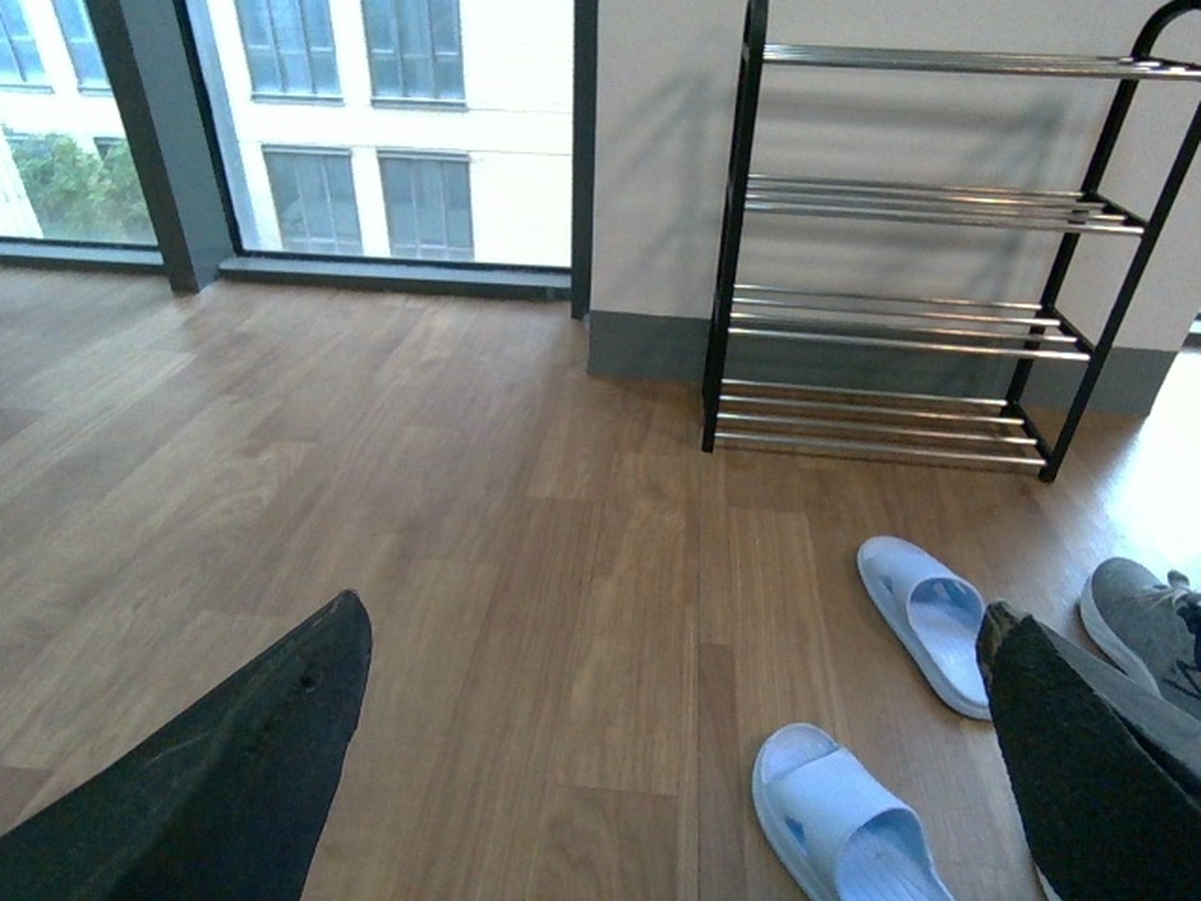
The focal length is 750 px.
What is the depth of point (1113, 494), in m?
1.011
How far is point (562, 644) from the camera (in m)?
0.767
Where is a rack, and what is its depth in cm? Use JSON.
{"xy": [989, 432], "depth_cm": 115.4}
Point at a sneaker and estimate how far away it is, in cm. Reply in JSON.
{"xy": [1145, 620], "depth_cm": 77.1}
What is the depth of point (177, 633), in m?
0.770
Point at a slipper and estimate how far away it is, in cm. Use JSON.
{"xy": [931, 609], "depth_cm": 78.6}
